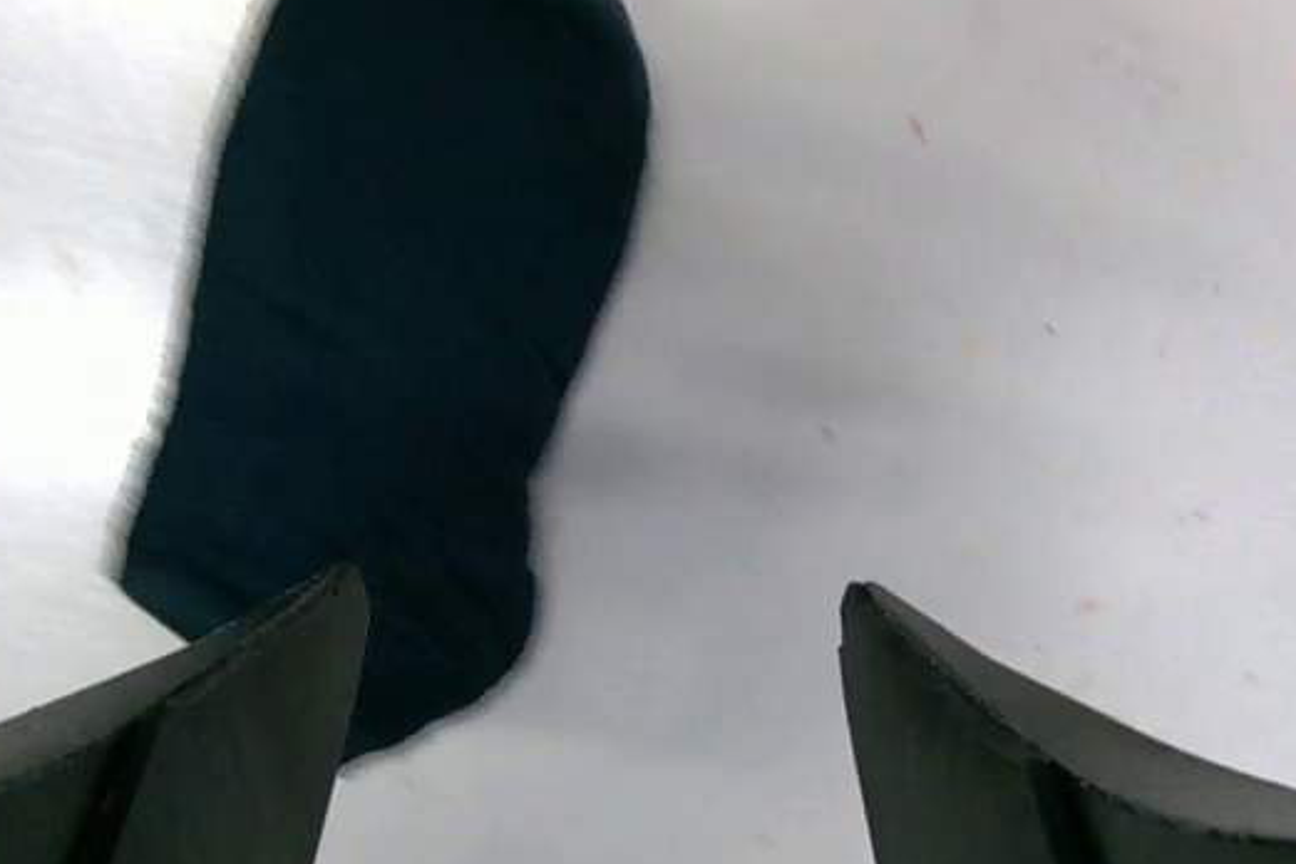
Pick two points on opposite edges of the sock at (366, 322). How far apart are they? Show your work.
Physical size ≈ 8.4 cm
Edge pixels: (194, 280), (575, 375)
Apparent size = √((575 - 194)² + (375 - 280)²) = 393 px
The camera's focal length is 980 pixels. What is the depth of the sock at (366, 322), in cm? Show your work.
Depth = focal length · physical size / apparent size = 980 · 8.4 / 393 = 20.9 cm
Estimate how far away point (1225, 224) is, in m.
0.25
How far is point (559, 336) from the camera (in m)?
0.22
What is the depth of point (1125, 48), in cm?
22.9
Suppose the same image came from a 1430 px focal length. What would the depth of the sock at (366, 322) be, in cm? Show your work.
Depth = focal length · physical size / apparent size = 1430 · 8.4 / 393 = 30.6 cm
